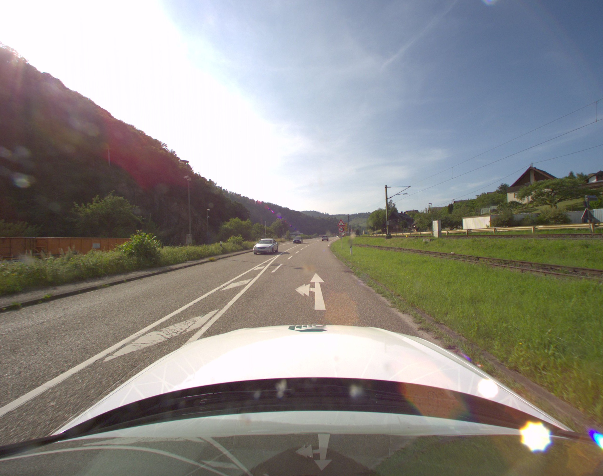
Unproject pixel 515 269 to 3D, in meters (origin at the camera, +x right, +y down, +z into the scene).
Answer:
(6.89, 0.99, 7.35)

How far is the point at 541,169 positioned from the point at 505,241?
2825 inches

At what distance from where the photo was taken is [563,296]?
13.4ft

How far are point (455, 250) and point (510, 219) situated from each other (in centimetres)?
2482

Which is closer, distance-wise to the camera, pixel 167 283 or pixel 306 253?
pixel 167 283

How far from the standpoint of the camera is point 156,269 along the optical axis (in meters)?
9.91

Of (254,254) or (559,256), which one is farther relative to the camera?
(254,254)

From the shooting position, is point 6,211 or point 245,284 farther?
point 6,211

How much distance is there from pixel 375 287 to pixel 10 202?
310ft

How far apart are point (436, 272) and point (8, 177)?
10947 centimetres

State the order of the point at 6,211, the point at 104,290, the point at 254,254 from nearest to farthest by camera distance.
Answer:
the point at 104,290 < the point at 254,254 < the point at 6,211

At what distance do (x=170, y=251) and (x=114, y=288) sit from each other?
25.4 feet

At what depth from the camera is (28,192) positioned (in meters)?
68.0

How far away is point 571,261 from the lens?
825 cm

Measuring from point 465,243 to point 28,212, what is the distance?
9273 centimetres

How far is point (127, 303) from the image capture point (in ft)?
17.0

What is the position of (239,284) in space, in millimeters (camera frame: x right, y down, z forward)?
(-1900, 1417, 7153)

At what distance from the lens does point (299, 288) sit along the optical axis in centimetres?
653

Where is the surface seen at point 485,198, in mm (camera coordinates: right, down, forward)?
(63172, -13571, 78427)

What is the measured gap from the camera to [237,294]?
232 inches

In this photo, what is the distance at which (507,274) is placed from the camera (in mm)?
6151

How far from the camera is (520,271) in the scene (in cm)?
664

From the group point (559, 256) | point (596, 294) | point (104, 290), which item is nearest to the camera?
point (596, 294)
